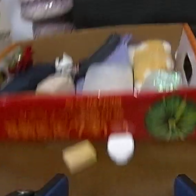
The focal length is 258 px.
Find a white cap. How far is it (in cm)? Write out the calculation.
Position in the image: (120, 146)
Opposite edges: (120, 132), (120, 165)
Apparent span = 165 - 132 = 33 px
True span ≈ 3.5 cm
Distance = focal length * true span / apparent span = 258 * 3.5 / 33 = 27.4 cm
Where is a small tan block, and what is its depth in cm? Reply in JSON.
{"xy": [80, 156], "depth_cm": 26.5}
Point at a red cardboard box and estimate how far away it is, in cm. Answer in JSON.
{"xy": [87, 118], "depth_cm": 27.0}
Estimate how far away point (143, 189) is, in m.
0.235
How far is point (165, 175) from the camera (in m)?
0.247
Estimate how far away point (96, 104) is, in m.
0.257
